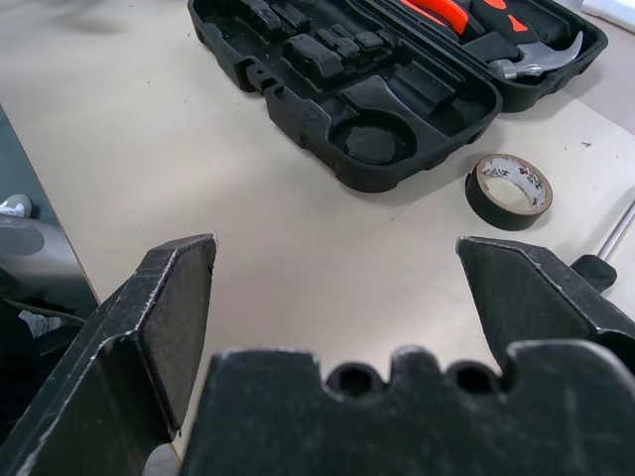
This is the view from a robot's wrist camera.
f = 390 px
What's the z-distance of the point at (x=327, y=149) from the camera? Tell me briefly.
Depth: 9.4 inches.

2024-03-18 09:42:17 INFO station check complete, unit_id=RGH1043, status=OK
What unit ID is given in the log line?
RGH1043

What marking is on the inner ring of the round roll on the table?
Printed red and dark markings

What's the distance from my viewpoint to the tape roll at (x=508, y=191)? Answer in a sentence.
Its depth is about 9.4 inches.

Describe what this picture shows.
A gripper's two dark jaws reach over a pale table holding an open black tool case, a hammer, a roll of black tape and part of a tool with a metal shaft.

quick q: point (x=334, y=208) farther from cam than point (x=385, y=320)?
Yep.

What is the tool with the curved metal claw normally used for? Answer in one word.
Hammering

